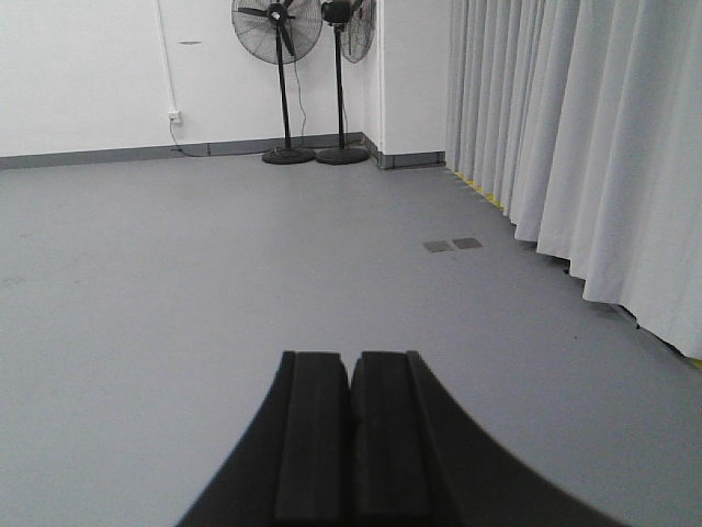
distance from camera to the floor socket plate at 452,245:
2.44 metres.
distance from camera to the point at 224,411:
1.49 metres.
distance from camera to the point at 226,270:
2.30 metres.
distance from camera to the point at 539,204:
2.26 metres.
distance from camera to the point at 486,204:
2.92 metres.
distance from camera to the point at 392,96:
3.45 metres.
